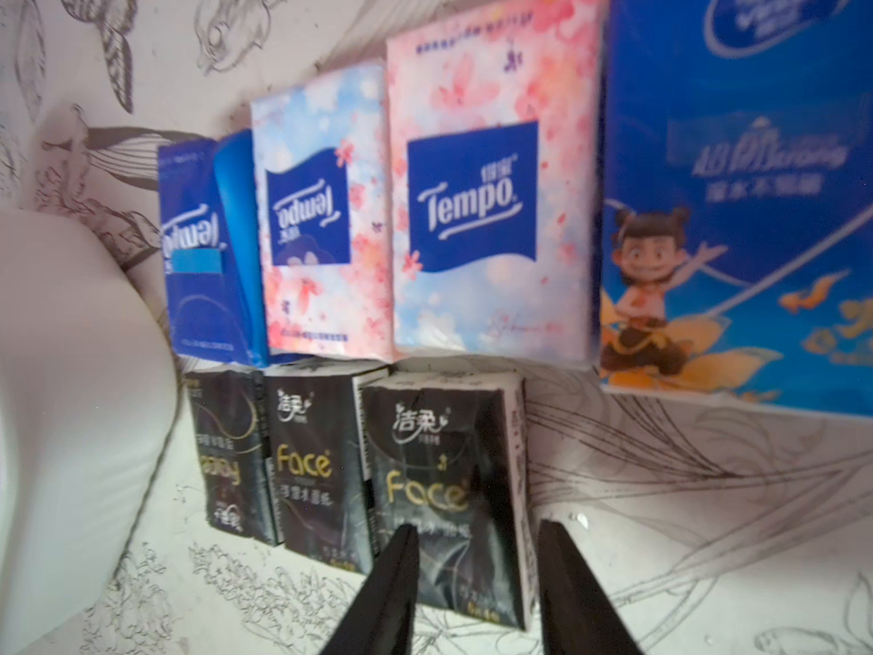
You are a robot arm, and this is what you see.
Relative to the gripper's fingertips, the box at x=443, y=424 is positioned 0.010 meters to the left, 0.018 meters up and 0.021 meters forward.
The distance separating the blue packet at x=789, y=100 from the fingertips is 0.103 meters.
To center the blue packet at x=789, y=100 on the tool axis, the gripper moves 0.050 meters to the right and 0.090 meters up.
